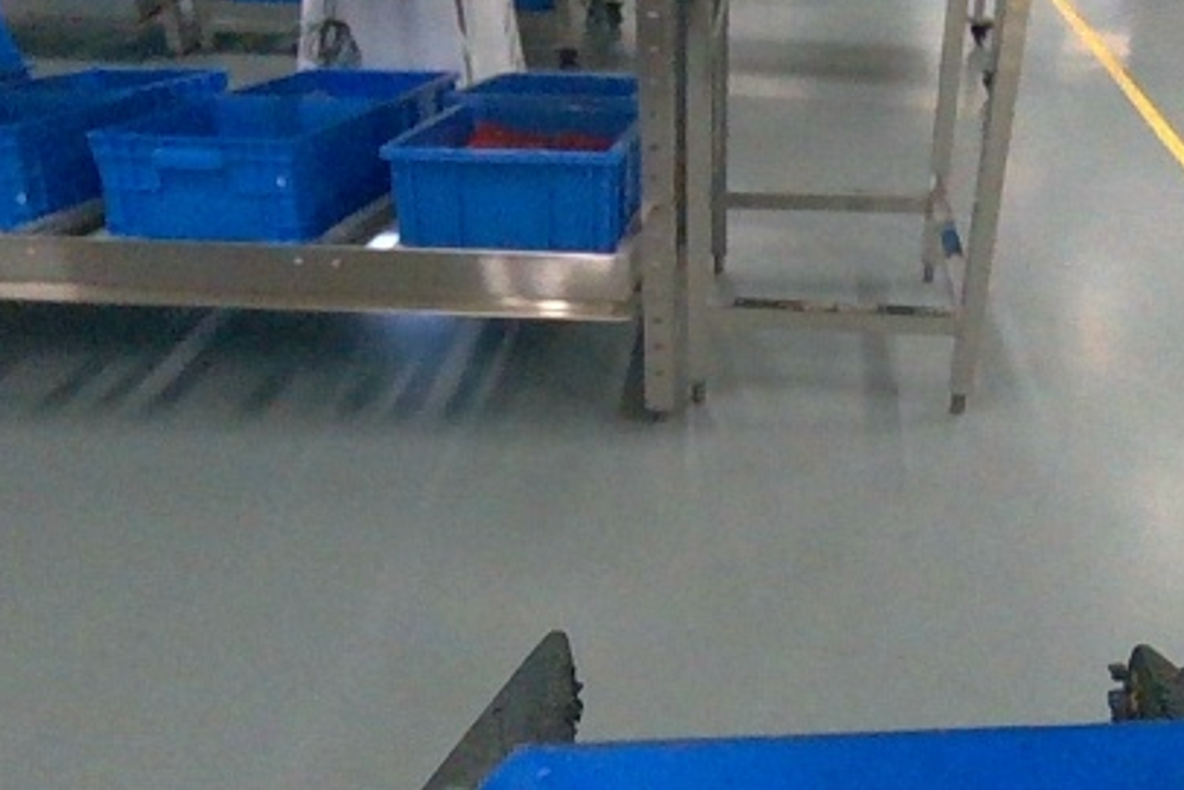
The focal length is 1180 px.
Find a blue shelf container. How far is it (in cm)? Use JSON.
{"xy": [465, 196], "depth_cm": 176.9}
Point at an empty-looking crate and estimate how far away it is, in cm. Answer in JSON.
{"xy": [272, 164], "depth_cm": 177.8}
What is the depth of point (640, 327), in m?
2.385
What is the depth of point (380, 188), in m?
2.133
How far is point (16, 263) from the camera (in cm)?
178.8
